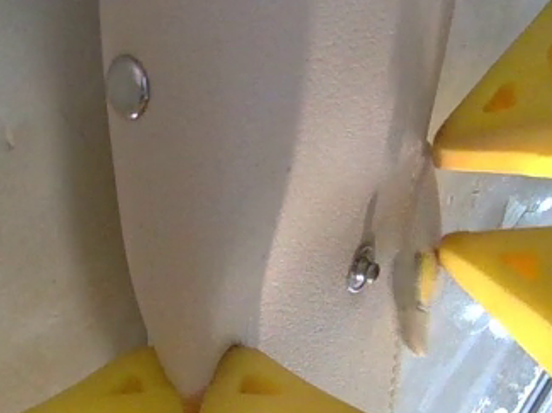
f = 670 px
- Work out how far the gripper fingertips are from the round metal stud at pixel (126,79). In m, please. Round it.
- 0.05 metres
